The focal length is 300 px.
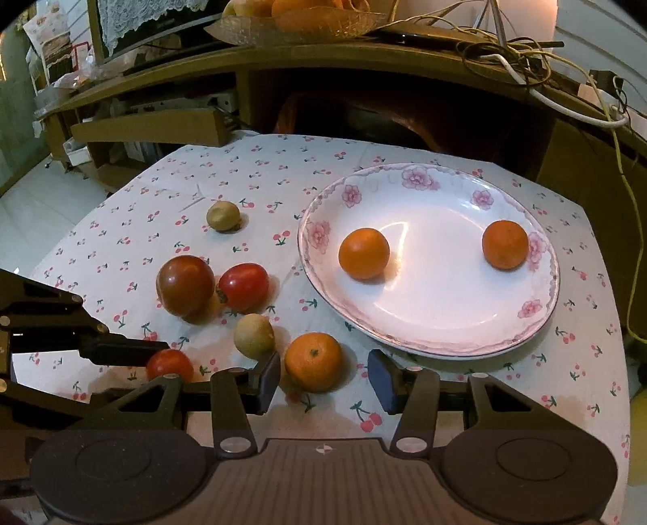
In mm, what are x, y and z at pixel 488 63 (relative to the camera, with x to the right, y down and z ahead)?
(179, -243, 227)

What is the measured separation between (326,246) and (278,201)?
0.315ft

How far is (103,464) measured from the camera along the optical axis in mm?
37

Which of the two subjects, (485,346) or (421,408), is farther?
(485,346)

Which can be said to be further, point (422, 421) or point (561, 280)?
point (561, 280)

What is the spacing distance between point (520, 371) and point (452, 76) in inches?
11.15

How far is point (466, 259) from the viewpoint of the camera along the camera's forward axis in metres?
0.201

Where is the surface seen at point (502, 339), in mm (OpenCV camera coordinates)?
(94, 30, 138)

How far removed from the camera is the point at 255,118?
0.381m

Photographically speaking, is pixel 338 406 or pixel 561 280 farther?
pixel 561 280

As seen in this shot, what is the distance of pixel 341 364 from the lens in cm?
15.2

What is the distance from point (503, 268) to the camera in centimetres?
18.5

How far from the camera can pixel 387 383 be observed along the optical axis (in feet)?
0.346

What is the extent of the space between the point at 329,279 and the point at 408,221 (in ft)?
0.302

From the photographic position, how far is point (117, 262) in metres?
0.231

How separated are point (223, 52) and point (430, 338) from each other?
39.9 centimetres

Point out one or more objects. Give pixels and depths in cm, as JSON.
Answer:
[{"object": "loose orange", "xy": [313, 361], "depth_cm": 14.5}, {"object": "white flowered plate", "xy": [538, 318], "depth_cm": 13.7}]

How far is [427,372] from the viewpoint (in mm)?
98
